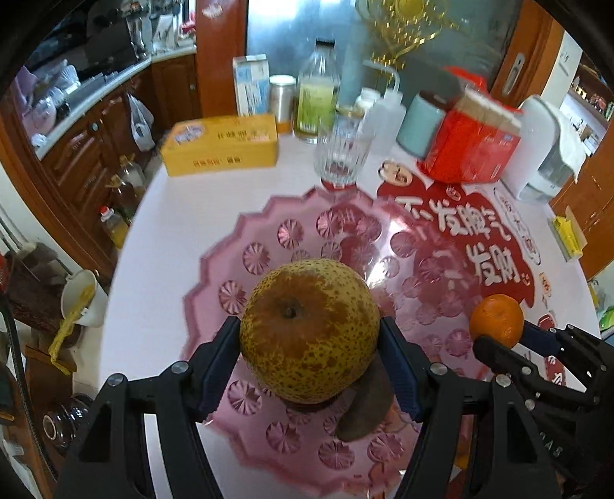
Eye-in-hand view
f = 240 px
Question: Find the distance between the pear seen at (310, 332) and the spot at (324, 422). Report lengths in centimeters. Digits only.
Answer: 12.8

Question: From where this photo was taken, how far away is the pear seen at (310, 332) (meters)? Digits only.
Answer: 0.085

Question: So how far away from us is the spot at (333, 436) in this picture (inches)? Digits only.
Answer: 5.7

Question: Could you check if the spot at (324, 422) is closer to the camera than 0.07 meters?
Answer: no

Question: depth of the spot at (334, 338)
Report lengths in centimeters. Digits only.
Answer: 8.4

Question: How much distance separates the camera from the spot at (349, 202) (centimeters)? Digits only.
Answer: 24.6

